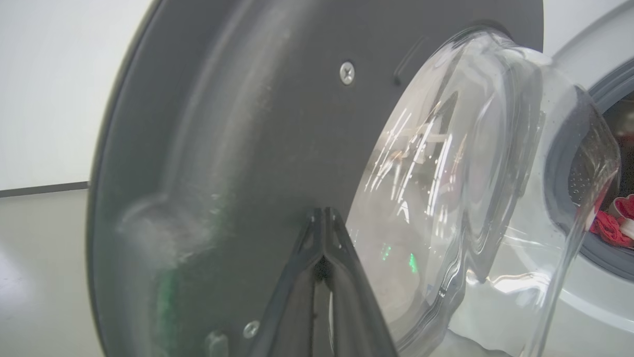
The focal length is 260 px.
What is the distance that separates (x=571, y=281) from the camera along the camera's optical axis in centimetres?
39.4

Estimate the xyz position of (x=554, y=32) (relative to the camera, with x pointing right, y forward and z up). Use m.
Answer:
(0.309, 0.315, 0.192)

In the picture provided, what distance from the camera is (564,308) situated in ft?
1.321

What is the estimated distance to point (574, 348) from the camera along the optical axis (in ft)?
1.311

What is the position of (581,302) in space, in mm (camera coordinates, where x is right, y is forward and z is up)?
(449, 385, -210)

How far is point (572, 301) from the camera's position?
0.394 metres

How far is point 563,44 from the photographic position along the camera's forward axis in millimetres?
319

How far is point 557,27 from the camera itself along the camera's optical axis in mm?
311

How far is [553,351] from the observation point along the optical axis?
41.5cm

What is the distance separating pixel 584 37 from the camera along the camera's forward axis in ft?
1.001

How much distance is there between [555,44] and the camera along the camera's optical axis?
322mm
